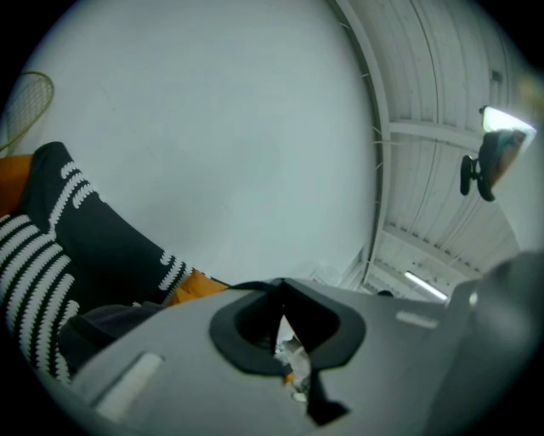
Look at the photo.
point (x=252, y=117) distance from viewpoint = 0.6 m
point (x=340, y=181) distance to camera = 1.3 m
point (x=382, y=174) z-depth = 1.6 m
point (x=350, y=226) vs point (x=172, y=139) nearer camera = Point (x=172, y=139)
